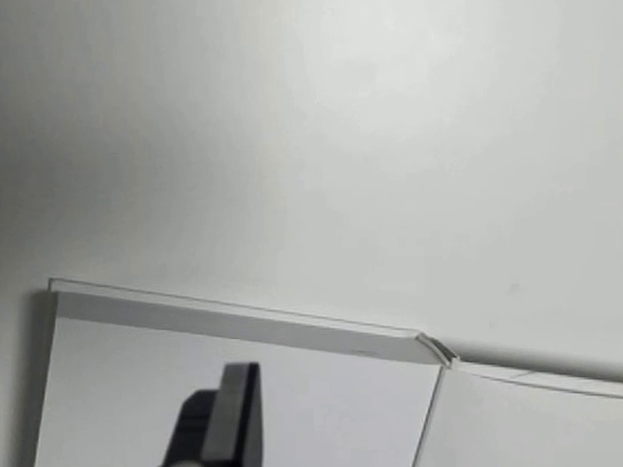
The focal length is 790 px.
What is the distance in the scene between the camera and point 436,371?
0.373 m

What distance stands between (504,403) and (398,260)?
0.345ft

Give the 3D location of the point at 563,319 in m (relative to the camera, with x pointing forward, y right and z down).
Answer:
(0.417, 0.135, 0.046)

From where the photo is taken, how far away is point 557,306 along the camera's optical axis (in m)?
0.415

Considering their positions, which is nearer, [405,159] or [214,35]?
[214,35]

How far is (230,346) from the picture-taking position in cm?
34.1

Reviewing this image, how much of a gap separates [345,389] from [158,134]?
141 millimetres

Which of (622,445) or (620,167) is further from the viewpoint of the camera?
(622,445)

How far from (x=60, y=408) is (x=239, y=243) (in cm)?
10.7

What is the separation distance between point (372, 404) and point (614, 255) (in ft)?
0.517

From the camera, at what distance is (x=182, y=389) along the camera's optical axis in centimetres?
33.9

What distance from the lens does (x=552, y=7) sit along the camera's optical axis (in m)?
0.379

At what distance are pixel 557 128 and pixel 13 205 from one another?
0.844 ft

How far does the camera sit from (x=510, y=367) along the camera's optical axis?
16.43 inches

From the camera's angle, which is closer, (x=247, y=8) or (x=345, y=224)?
(x=247, y=8)

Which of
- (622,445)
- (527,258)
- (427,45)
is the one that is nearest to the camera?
(427,45)

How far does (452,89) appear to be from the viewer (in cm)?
37.6

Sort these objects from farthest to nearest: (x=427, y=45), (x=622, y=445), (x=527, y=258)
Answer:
(x=622, y=445), (x=527, y=258), (x=427, y=45)

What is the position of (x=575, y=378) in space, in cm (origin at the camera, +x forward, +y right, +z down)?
(42.7, 14.5, 8.0)

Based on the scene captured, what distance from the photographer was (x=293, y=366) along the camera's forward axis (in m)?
0.348

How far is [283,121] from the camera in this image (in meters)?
0.361

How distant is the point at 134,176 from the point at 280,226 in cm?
7.0

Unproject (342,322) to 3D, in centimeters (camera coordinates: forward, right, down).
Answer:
(38.6, 1.5, 4.4)
